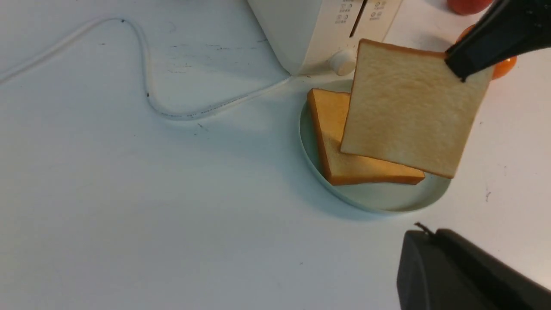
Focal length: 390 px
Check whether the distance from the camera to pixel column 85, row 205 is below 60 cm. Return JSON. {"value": true}
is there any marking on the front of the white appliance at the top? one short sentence yes, it has small groups of dark markings printed on it.
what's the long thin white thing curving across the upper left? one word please cord
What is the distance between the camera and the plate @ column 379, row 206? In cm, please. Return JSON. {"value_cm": 40.5}
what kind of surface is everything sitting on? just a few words a plain white tabletop
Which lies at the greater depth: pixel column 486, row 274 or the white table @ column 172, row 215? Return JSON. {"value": "white table @ column 172, row 215"}
